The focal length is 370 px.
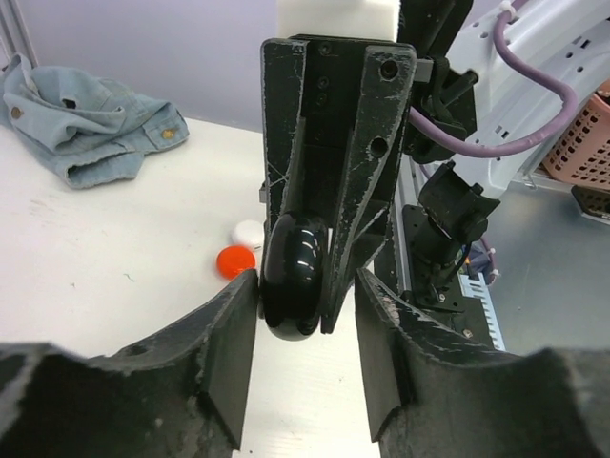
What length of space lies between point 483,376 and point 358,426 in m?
0.381

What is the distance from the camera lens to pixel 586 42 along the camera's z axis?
1.124 ft

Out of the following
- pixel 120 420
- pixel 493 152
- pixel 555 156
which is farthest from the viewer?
pixel 555 156

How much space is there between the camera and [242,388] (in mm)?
114

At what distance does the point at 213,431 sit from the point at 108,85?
67.2 cm

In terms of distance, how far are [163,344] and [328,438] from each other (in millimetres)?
342

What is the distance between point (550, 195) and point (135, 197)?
76.4cm

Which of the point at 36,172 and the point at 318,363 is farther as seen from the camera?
the point at 36,172

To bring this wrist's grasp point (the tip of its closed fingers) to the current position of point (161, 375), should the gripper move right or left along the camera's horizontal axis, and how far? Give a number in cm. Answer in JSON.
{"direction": "left", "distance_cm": 1.9}

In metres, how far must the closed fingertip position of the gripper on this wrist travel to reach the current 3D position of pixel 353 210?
0.035

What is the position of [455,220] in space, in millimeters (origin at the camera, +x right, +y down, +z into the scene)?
(173, -9, 444)

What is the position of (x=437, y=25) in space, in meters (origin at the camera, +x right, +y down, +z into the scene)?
(0.077, -0.123, 0.224)

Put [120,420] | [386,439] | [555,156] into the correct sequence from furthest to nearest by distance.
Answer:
[555,156] → [386,439] → [120,420]

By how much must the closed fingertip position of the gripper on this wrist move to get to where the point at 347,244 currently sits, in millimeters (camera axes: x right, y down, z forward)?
(18, -12, 7)

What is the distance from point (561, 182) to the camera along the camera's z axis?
2.518 feet

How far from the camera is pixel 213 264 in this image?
0.478m

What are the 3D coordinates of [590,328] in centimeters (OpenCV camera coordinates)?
(39.5, 14.2, 51.9)

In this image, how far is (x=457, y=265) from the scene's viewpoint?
51.8 centimetres

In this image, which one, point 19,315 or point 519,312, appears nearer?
point 19,315

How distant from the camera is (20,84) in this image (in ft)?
1.819

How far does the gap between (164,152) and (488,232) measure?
0.559 metres

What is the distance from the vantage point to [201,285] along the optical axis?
0.453 m

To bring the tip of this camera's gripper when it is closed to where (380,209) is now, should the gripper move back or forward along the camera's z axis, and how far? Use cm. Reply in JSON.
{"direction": "forward", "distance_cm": 3.9}

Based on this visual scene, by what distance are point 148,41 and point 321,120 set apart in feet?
2.084

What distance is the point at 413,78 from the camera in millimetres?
155

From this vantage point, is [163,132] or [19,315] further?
[163,132]

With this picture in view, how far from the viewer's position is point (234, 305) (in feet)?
0.342
